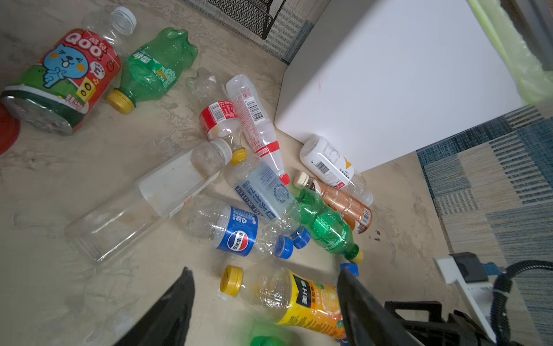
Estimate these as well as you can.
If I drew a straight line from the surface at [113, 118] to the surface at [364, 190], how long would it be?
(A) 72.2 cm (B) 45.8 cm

B

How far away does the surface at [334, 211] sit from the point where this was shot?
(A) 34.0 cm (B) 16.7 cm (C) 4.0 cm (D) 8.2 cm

A

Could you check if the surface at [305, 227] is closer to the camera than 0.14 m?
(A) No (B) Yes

A

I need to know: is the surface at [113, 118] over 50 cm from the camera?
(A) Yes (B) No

B

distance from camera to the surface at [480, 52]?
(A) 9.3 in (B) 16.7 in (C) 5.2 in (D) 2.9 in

A

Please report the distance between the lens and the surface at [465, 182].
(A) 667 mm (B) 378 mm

A

